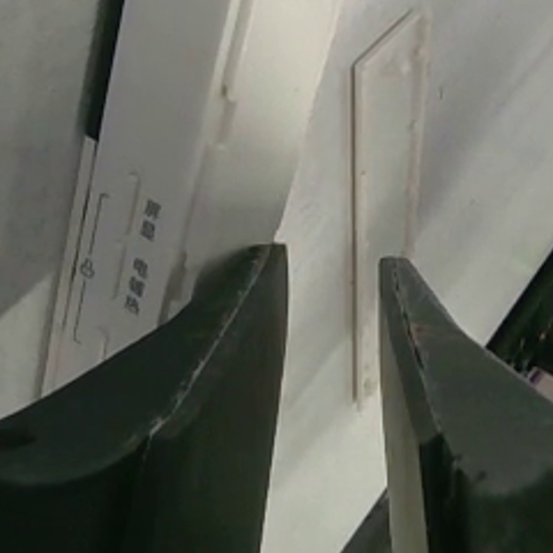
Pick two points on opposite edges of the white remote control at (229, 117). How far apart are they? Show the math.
True size ~ 3.0 cm
Endpoints: (107, 87), (302, 135)
Size in pixels = sqrt((302 - 107)**2 + (135 - 87)**2) = 201 px
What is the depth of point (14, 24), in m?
0.116
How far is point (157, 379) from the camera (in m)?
0.090
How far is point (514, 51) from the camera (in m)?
0.297
